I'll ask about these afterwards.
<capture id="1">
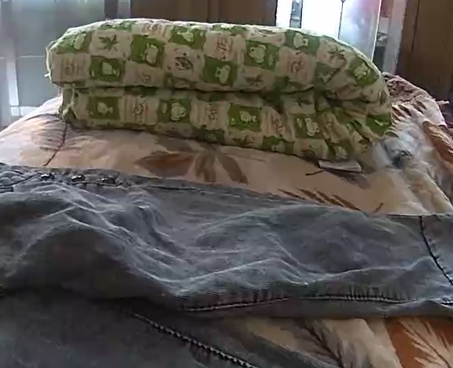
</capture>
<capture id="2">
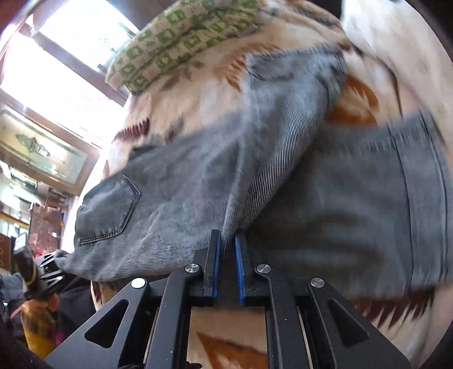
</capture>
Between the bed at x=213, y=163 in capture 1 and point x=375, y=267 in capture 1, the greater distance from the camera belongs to the bed at x=213, y=163 in capture 1.
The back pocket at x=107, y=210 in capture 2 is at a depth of 0.22 metres.
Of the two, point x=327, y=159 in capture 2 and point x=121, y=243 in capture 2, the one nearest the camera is point x=327, y=159 in capture 2.
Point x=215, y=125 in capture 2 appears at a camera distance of 0.23 metres.
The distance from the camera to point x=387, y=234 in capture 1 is 0.42 metres.
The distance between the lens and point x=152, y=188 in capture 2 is 0.22 metres.
